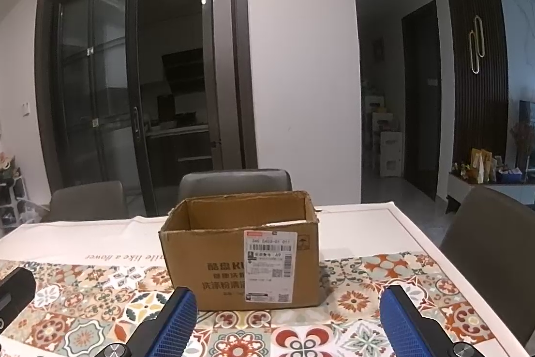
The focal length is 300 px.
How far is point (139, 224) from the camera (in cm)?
82.1
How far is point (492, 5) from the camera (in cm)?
179.8
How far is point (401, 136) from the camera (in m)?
3.442
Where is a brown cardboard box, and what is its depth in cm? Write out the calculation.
Location: (203, 237)
Opposite edges: (165, 258), (318, 247)
Size in the image = √((318 - 165)² + (258 - 247)²) = 153 px
Physical size ≈ 22.5 cm
Distance = focal length × physical size / size in the image = 300 × 22.5 / 153 = 44.1 cm
